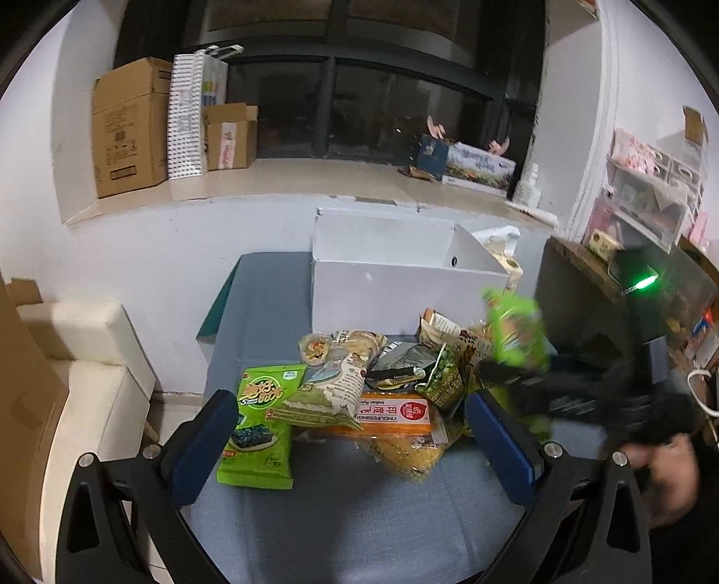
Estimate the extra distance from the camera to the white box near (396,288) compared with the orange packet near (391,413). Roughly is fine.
9 centimetres

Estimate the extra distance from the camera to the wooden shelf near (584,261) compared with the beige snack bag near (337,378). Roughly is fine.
32 centimetres

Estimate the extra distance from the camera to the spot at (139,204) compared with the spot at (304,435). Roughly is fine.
19 centimetres

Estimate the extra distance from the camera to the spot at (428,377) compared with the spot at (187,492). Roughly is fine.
22 centimetres

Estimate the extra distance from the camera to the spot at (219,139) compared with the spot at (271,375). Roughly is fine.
34 centimetres

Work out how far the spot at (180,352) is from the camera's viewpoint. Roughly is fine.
71 centimetres

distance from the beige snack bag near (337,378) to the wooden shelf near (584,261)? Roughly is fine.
75 centimetres

